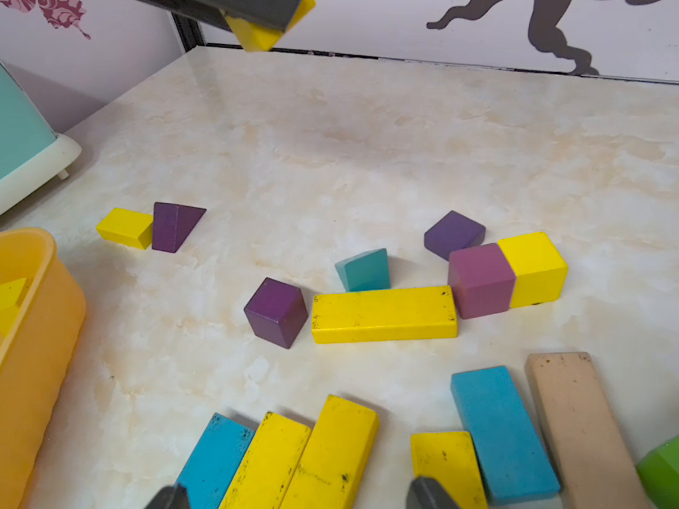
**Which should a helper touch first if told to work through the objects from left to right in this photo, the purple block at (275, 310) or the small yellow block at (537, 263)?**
The purple block.

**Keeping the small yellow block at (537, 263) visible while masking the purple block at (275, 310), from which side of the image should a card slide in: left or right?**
Left.

